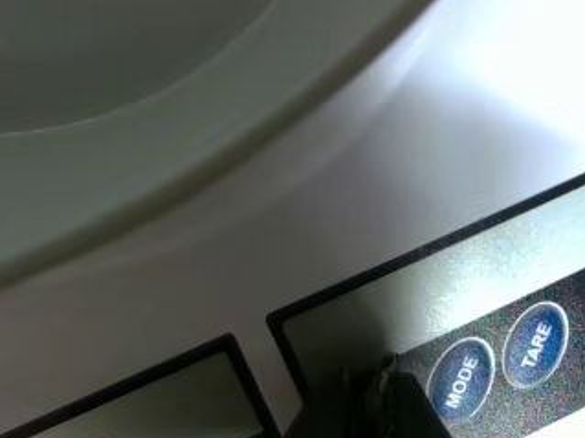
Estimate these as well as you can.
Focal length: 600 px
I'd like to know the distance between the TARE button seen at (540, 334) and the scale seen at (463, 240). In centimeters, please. Around 2.2 centimeters.
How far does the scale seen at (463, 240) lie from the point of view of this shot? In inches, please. Around 3.9 inches.
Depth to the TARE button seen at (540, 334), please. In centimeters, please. Around 10.2 centimeters.
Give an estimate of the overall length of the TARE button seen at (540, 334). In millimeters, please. Around 15 millimeters.
